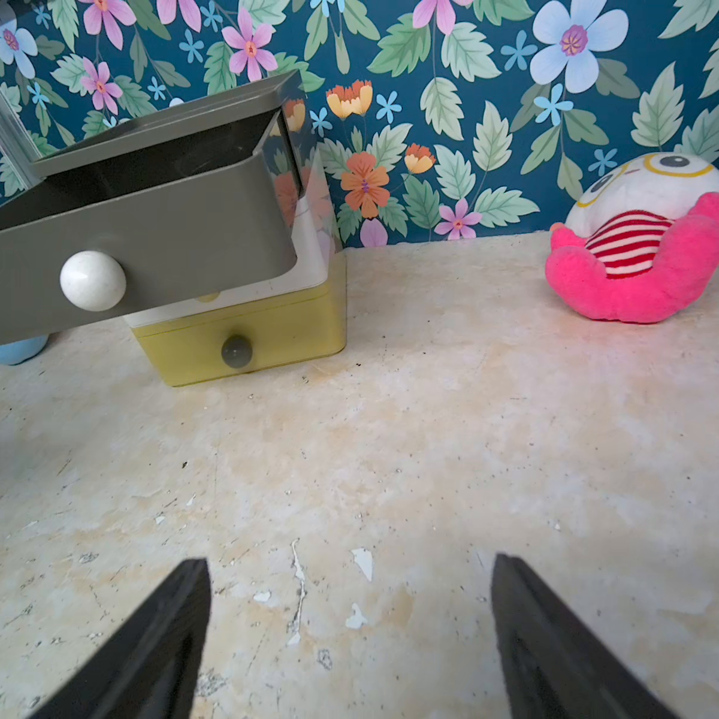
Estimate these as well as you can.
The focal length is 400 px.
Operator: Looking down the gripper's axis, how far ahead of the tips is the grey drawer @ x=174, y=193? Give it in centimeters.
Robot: 14.4cm
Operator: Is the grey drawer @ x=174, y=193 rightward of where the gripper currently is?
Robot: no
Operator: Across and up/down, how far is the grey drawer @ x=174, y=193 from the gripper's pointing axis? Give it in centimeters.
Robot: 8.2cm left, then 6.4cm up
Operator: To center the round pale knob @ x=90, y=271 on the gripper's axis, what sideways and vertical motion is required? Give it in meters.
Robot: 0.127m left, then 0.031m up
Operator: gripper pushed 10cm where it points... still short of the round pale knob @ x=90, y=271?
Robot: yes
